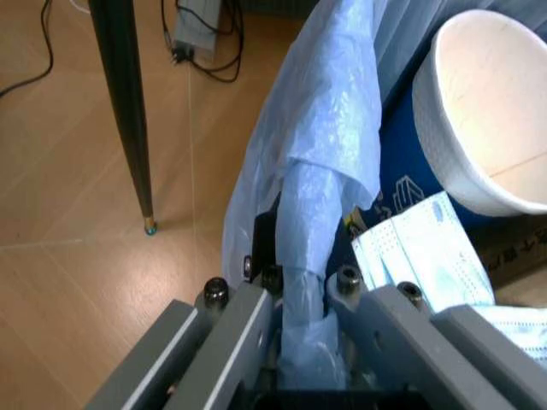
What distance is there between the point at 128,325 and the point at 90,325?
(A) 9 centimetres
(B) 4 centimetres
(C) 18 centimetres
(A)
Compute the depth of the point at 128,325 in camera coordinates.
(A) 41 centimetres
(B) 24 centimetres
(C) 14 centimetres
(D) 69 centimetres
(D)
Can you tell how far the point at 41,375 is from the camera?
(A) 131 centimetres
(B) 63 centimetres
(B)
